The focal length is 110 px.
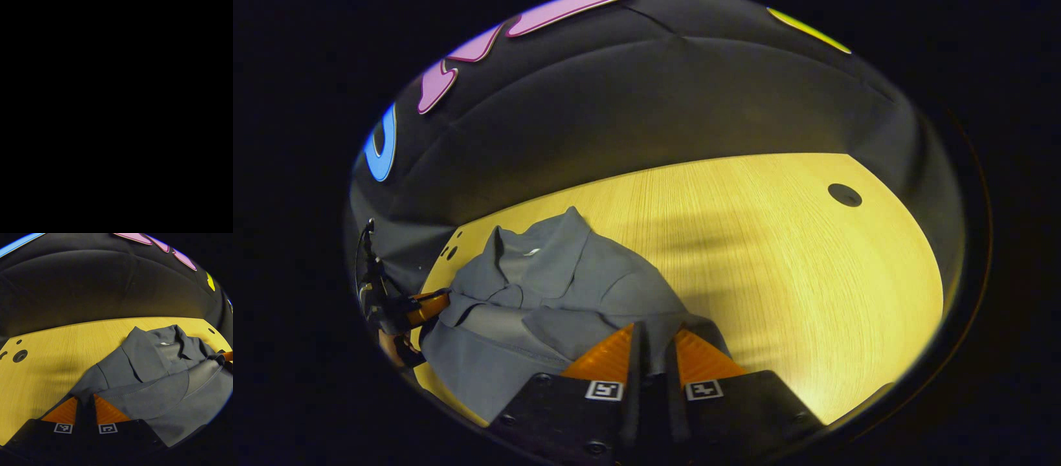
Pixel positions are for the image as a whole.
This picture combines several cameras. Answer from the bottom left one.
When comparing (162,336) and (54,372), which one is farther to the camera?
(162,336)

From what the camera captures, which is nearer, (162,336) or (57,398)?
(57,398)

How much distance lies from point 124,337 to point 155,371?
12.9cm

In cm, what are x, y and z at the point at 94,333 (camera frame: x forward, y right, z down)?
(27.1, -5.9, -4.8)

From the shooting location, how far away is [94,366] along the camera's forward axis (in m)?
0.186

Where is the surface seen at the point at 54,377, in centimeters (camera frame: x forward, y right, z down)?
(16.3, -11.3, 6.2)

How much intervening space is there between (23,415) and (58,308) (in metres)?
0.304

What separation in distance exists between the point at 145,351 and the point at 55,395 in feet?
0.666

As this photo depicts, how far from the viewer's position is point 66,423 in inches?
2.43

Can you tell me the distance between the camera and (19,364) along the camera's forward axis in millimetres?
168

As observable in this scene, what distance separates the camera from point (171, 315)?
39.0 centimetres

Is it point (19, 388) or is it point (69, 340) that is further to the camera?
point (69, 340)

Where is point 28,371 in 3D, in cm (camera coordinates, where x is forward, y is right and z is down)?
(15.9, -18.4, 5.6)

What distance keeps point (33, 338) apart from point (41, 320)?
7.0 cm

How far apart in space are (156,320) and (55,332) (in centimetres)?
35.6

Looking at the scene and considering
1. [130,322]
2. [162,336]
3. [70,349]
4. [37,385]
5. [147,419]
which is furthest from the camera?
[130,322]

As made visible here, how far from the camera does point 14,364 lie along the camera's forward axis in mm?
164

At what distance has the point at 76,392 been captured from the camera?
0.139 m

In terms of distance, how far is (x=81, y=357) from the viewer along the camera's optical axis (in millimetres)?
209

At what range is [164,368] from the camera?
0.641 ft

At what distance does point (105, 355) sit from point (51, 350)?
13.4 centimetres

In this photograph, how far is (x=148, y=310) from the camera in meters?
0.345

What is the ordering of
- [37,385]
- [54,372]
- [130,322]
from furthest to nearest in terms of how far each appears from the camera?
[130,322]
[54,372]
[37,385]
